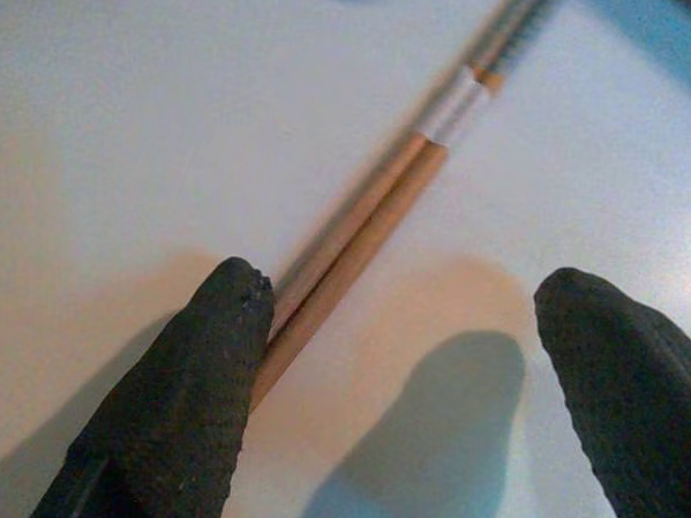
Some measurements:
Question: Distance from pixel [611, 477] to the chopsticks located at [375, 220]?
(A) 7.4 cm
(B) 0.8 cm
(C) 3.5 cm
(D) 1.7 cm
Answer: A

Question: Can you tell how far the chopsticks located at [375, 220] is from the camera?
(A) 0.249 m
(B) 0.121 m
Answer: B

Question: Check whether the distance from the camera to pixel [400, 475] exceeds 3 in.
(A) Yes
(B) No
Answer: A

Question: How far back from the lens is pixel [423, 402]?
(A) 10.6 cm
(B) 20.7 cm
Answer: A

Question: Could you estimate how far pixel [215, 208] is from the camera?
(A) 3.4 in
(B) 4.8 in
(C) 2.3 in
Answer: B

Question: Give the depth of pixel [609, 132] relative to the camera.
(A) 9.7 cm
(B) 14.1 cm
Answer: B

